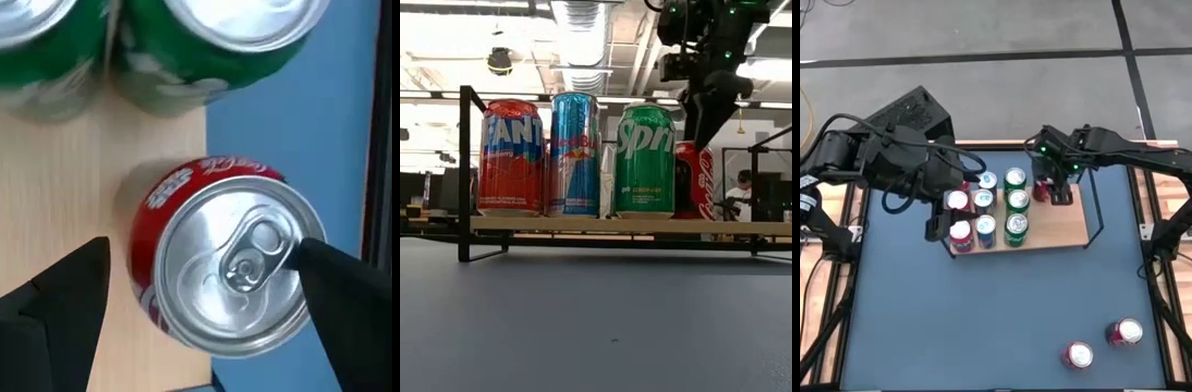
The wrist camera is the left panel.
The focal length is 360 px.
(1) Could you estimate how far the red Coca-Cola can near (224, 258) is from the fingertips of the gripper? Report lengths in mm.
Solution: 4 mm.
